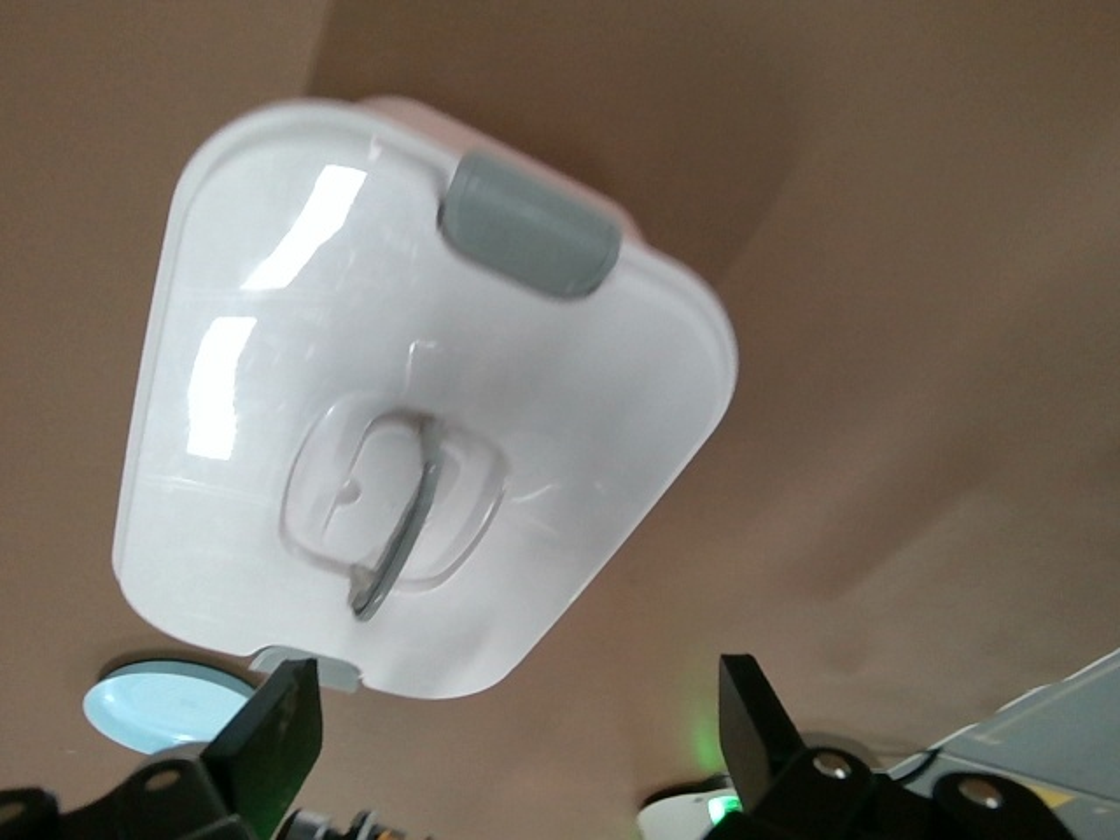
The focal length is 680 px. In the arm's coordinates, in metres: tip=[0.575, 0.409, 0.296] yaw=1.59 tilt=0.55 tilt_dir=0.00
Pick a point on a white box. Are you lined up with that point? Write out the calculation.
White box: at (525, 368)
Spot straight below the gripper: (535, 352)
Gap right in the image ≈ -0.004 m
Gap up in the image ≈ -0.009 m
Image right, in the arm's axes = (cos(yaw), sin(yaw)) = (cos(1.59), sin(1.59)) = (-0.019, 1.000)
Image up, in the arm's axes = (-sin(yaw), cos(yaw)) = (-1.000, -0.019)
Move = gap right × image right + gap up × image up = -0.004 × (-0.019, 1.000) + (-0.009) × (-1.000, -0.019) = (0.009, -0.004) m
Target = tip + move = (0.575, 0.409) + (0.009, -0.004) = (0.584, 0.405) m
Length of the move = √(0.009² + (-0.004)²) = 0.010 m
Lined up (within 0.02 m)? 0.010 < 0.02, so yes
